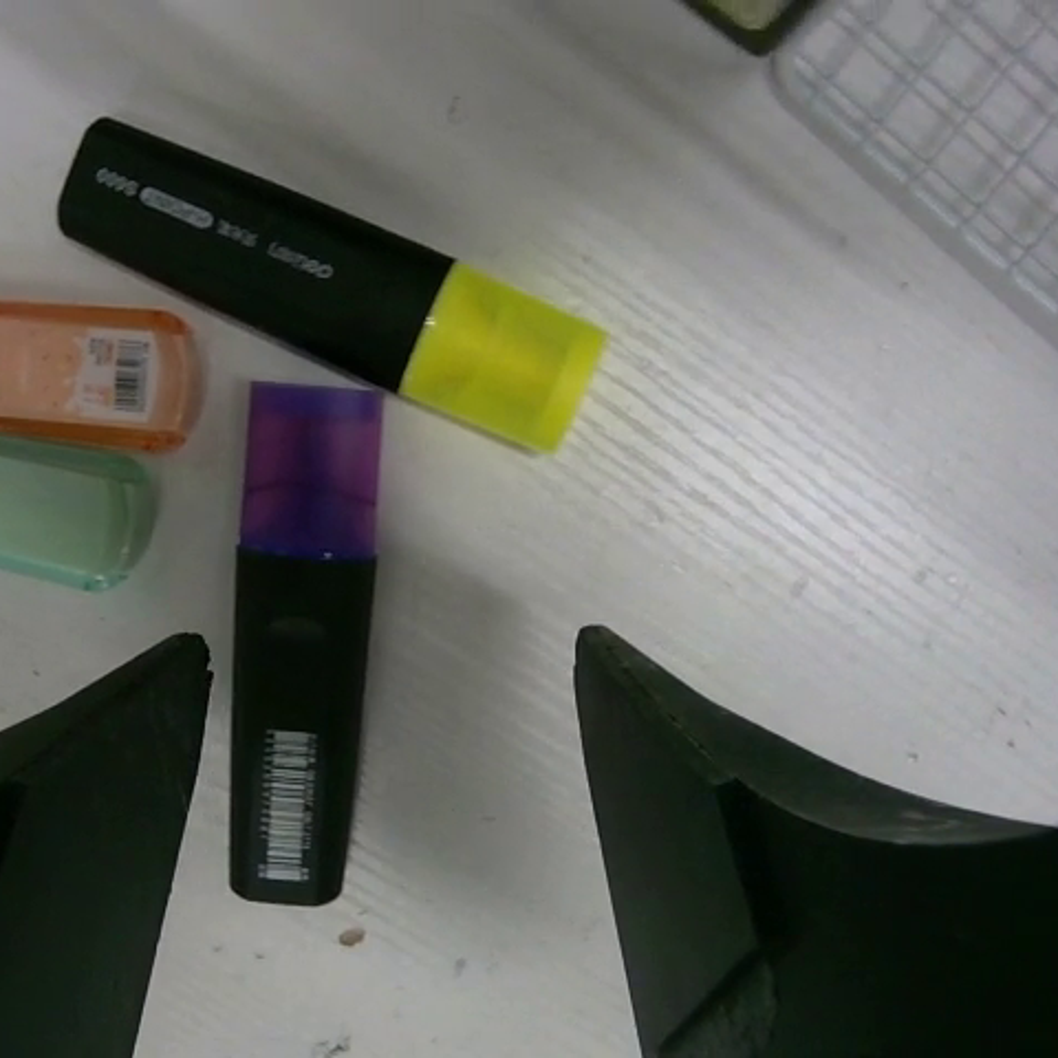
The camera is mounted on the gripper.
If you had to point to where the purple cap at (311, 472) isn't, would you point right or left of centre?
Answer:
right
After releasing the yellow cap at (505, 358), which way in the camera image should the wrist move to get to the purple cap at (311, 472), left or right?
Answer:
left
